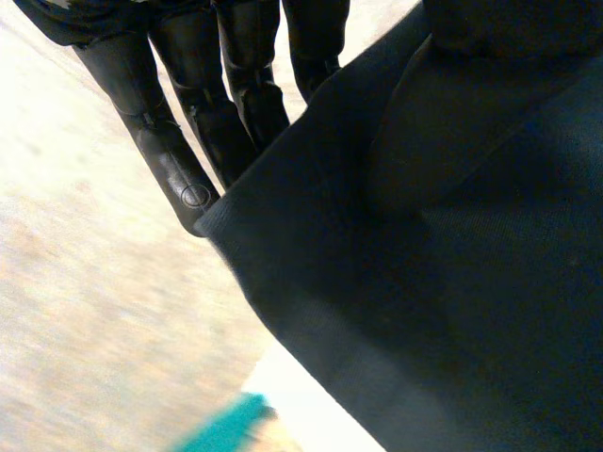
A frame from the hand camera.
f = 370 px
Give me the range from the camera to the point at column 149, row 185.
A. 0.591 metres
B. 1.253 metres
A.
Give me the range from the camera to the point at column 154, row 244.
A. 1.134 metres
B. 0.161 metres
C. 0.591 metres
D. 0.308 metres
C.
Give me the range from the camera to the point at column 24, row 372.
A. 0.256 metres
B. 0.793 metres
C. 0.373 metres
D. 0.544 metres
D.
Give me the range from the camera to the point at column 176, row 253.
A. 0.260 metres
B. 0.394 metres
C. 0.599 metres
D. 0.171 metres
C.
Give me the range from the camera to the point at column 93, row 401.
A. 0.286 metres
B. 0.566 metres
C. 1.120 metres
B.
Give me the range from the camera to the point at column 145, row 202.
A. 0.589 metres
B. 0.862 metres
A.
